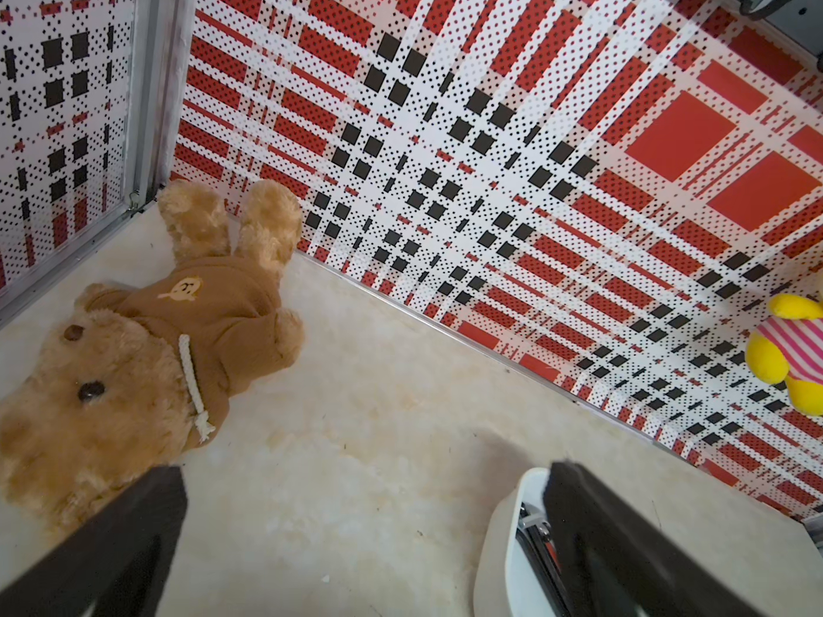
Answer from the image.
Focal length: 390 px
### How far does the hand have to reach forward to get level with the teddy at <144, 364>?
143mm.

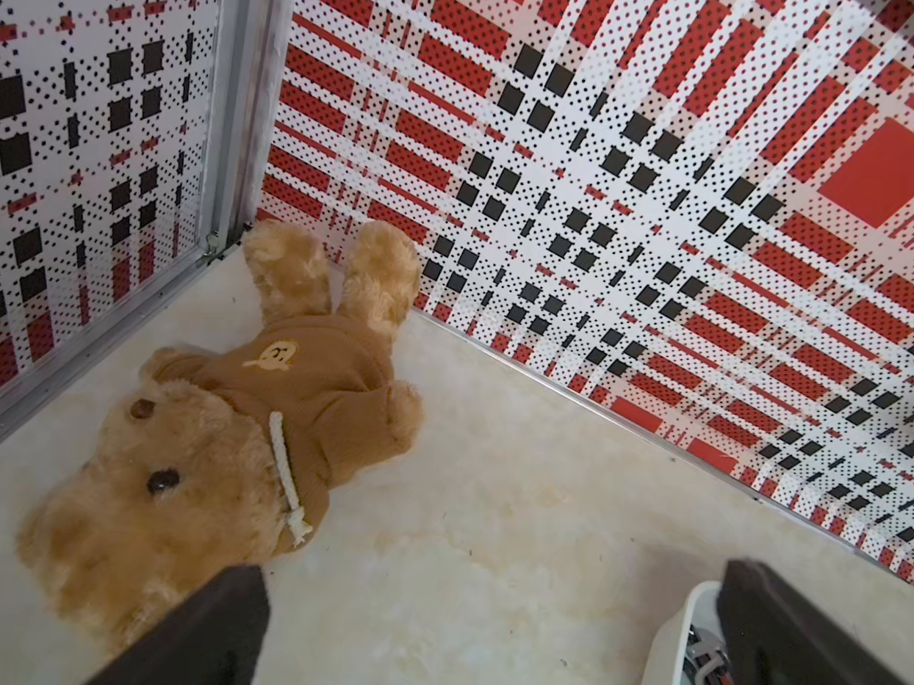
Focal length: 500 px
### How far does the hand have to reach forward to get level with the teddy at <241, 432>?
157mm.

